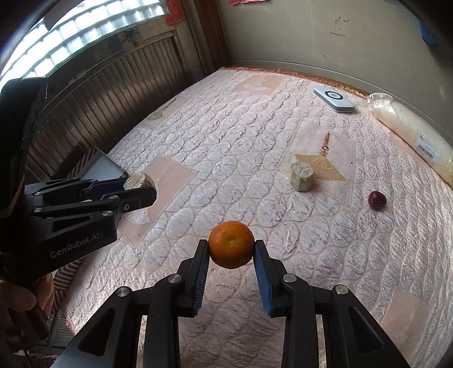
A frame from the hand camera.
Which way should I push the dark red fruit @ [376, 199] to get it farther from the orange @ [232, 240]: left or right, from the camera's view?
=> Right.
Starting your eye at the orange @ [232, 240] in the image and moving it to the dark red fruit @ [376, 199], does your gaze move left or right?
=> Right.
